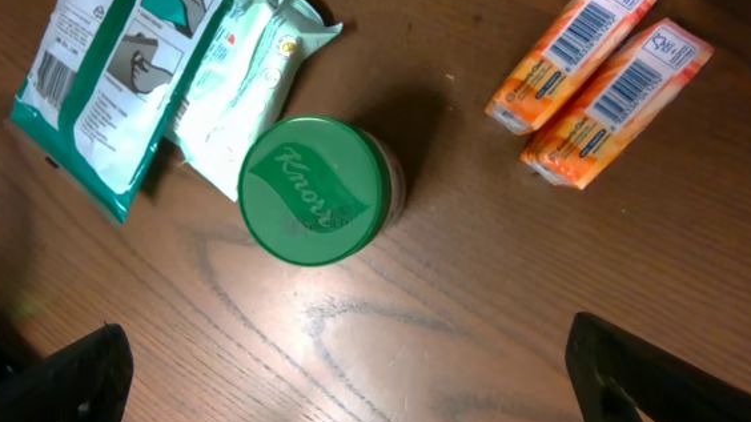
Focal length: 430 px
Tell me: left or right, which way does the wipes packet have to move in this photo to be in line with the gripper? right
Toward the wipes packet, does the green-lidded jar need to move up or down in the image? up
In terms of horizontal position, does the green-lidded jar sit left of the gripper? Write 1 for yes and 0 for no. 1
